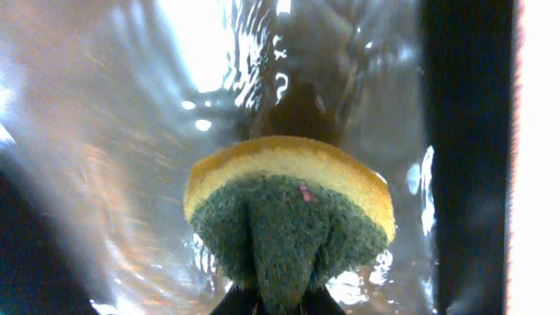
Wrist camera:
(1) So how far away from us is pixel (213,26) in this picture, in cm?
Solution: Approximately 10.0 cm
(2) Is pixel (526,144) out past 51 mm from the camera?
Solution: Yes
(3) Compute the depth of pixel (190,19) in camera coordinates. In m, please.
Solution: Approximately 0.100 m
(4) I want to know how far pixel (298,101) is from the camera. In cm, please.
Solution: Approximately 10.8 cm
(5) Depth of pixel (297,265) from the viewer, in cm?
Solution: Approximately 6.5 cm
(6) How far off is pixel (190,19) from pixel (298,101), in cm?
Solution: Approximately 4.8 cm
